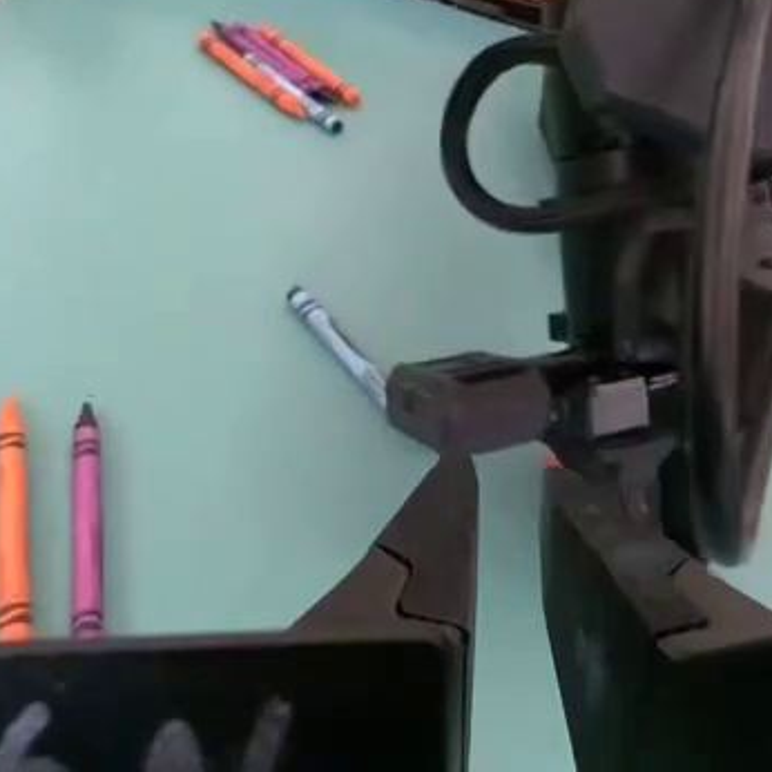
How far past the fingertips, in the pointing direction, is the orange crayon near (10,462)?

10.4 cm more.

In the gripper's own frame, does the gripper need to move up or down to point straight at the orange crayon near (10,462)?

The gripper should go down.

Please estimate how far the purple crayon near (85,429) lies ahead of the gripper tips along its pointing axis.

12.0 cm or so.

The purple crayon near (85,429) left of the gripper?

Yes.

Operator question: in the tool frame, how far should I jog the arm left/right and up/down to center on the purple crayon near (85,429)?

Go 13.1 cm to the left and 4.5 cm down.

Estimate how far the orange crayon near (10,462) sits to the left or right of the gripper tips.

Maybe 14.8 cm to the left.

